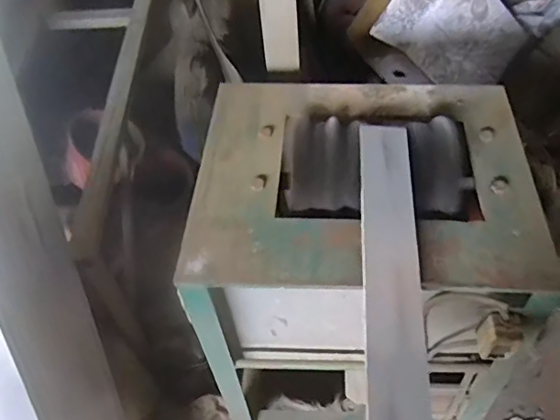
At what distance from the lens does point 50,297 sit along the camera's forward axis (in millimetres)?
882

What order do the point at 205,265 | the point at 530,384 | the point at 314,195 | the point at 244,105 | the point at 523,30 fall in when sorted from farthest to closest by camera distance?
1. the point at 523,30
2. the point at 530,384
3. the point at 244,105
4. the point at 314,195
5. the point at 205,265

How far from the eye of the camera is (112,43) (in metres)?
1.534

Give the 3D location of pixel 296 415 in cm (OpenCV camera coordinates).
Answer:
(4.5, 53.8, 138.6)

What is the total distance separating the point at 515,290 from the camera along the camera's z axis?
76.7 centimetres

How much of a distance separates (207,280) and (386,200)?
11.74 inches

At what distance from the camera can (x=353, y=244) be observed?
2.755ft

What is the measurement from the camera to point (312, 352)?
1036mm

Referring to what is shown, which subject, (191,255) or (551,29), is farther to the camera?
(551,29)

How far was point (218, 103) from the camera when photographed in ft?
3.353

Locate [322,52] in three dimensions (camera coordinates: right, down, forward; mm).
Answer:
(183, -671, 2262)

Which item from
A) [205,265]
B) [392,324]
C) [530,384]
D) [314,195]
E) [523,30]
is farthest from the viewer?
[523,30]

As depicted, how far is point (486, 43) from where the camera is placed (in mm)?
1690

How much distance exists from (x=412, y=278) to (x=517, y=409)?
0.864m

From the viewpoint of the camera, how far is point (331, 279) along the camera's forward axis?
80.5 cm

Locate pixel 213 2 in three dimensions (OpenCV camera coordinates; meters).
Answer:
(-0.265, -0.835, 2.167)

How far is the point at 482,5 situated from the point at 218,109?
1085 millimetres

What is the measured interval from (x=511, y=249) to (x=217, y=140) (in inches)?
21.43

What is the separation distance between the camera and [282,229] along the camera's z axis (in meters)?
0.863

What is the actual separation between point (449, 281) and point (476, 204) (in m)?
0.166

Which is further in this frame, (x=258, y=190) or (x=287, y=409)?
(x=287, y=409)

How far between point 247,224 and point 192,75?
931mm

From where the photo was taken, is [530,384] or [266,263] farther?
[530,384]
